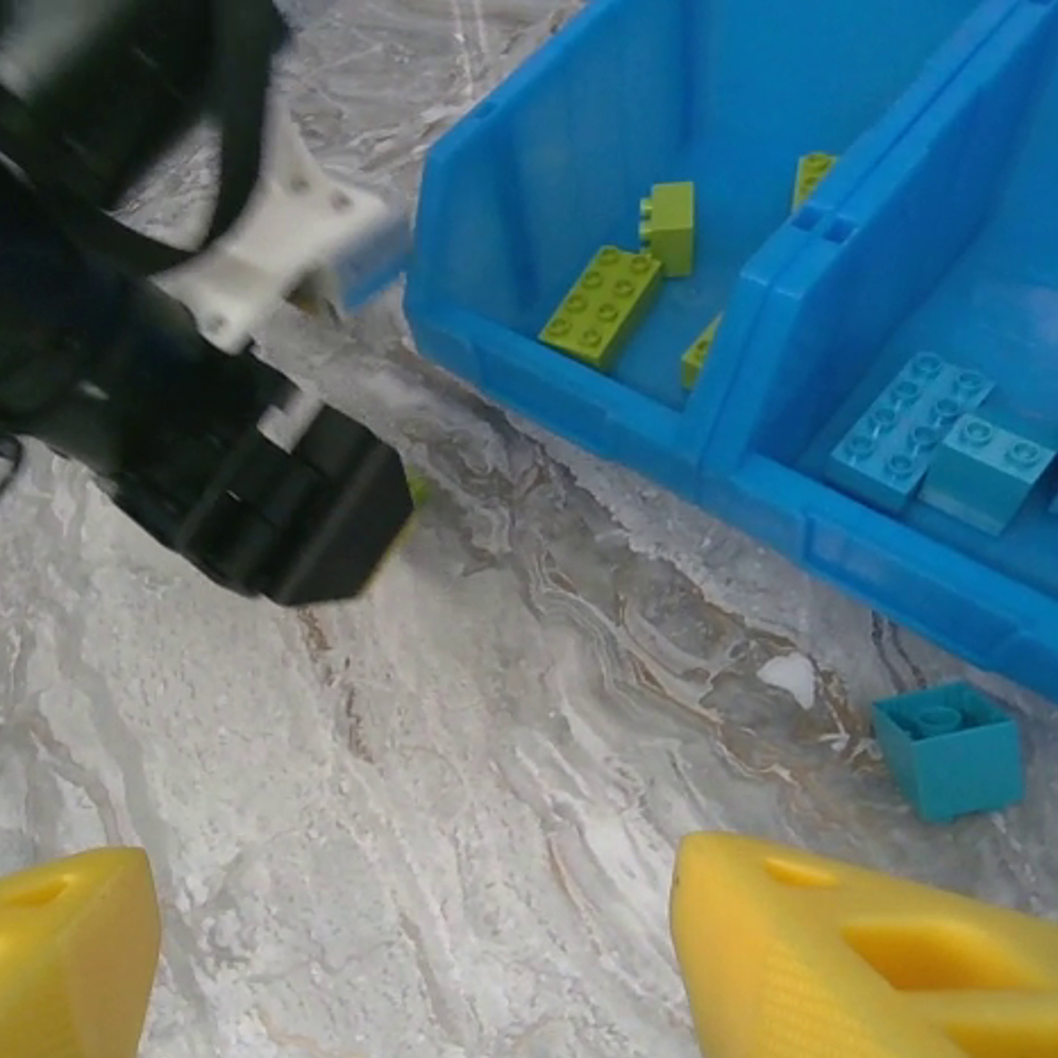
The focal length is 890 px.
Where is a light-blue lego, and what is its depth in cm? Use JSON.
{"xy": [952, 748], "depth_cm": 27.7}
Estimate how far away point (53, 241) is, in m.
0.211
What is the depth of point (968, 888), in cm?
28.1
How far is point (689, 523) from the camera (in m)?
0.370
